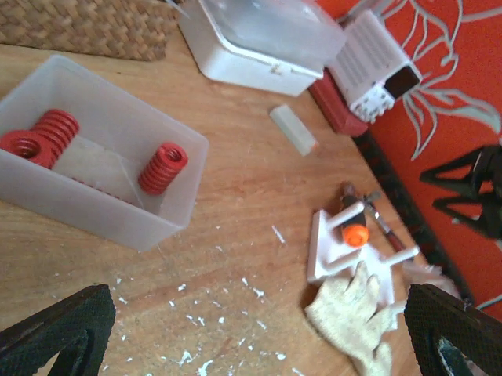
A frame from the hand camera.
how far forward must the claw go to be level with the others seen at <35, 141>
That'd be 0.135 meters.
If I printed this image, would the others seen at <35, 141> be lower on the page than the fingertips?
No.
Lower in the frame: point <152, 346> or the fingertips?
In the frame, point <152, 346> appears lower than the fingertips.
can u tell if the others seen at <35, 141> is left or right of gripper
I'm going with left.
